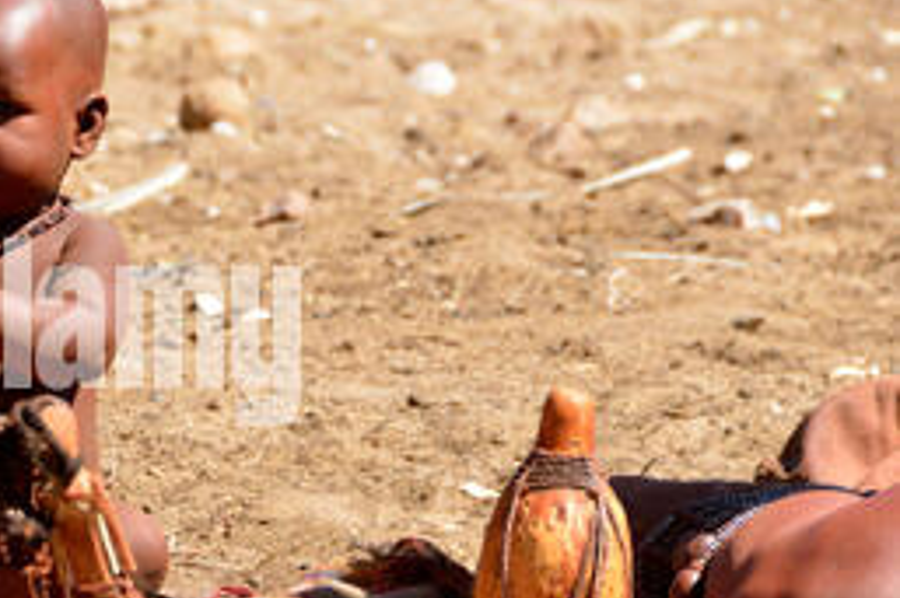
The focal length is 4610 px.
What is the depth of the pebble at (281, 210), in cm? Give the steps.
Edges: (261, 211), (310, 206)
True span ≈ 18.7 cm
Span in pixels = √((310 − 261)² + (211 − 206)²) = 49 px
Distance = focal length × true span / span in pixels = 4610 × 18.7 / 49 = 1759.3 cm
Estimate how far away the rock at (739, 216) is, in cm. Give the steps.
Edges: (690, 210), (781, 223)
True span ≈ 33.6 cm
Span in pixels = √((781 − 690)² + (223 − 210)²) = 92 px
Distance = focal length × true span / span in pixels = 4610 × 33.6 / 92 = 1683.7 cm
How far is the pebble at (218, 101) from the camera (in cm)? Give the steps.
Edges: (178, 104), (250, 104)
True span ≈ 30.6 cm
Span in pixels = 250 − 178 = 72 px
Distance = focal length × true span / span in pixels = 4610 × 30.6 / 72 = 1959.2 cm
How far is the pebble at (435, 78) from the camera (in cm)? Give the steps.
Edges: (407, 78), (458, 78)
True span ≈ 23.2 cm
Span in pixels = 458 − 407 = 51 px
Distance = focal length × true span / span in pixels = 4610 × 23.2 / 51 = 2097.1 cm
